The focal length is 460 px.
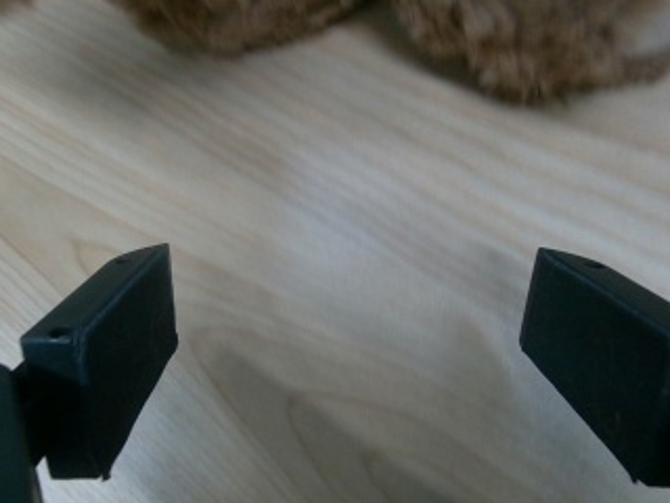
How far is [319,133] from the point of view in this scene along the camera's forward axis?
0.143m

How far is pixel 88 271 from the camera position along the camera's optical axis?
0.408 ft

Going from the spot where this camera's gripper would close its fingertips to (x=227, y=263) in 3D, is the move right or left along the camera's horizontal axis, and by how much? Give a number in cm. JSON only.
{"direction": "left", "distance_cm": 3.1}

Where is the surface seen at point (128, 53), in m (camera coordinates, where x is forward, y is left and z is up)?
(0.159, 0.075, 0.072)

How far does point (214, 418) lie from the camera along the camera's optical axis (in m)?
0.109

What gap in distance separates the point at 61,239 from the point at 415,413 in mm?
110

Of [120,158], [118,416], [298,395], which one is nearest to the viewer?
[118,416]

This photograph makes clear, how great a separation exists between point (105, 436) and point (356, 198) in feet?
0.296

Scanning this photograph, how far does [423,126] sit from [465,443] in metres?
0.091

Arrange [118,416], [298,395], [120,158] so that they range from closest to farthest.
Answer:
[118,416] < [298,395] < [120,158]

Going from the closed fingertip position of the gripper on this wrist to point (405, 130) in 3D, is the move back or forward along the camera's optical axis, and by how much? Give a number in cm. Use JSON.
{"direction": "forward", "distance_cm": 3.1}

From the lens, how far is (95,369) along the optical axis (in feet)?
0.210

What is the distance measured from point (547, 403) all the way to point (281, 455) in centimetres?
6.4

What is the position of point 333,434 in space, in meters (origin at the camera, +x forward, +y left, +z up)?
(0.108, 0.000, -0.043)

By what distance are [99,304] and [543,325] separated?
0.265ft

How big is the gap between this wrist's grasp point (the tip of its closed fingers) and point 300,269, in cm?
1.7

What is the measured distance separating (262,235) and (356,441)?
0.060 m

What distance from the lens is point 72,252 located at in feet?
0.417

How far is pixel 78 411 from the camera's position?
0.063 meters

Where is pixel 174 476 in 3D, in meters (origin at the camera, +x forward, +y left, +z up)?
(0.103, 0.038, -0.053)

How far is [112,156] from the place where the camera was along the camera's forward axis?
14.0cm

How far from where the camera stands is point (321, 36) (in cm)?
16.1

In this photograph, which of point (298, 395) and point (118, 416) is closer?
point (118, 416)

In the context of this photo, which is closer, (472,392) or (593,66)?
(472,392)

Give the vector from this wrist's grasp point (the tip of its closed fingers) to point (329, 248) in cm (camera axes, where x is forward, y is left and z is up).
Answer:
(1.5, 0.2, 0.9)

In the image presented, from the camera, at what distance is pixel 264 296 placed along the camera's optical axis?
12.2 centimetres

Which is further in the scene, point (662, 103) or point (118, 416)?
point (662, 103)
